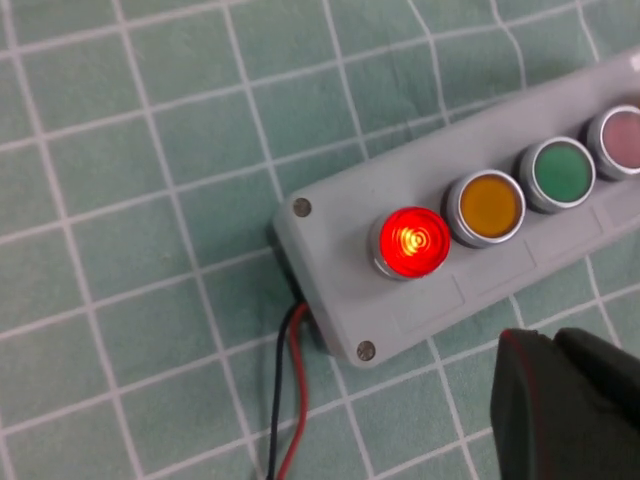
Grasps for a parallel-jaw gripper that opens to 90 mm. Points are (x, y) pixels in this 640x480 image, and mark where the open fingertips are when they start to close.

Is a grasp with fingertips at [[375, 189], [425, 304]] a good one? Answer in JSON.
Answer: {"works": true}

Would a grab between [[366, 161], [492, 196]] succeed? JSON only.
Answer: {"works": false, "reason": "misses"}

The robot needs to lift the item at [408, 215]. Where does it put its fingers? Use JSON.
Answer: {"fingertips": [[375, 187], [427, 306]]}

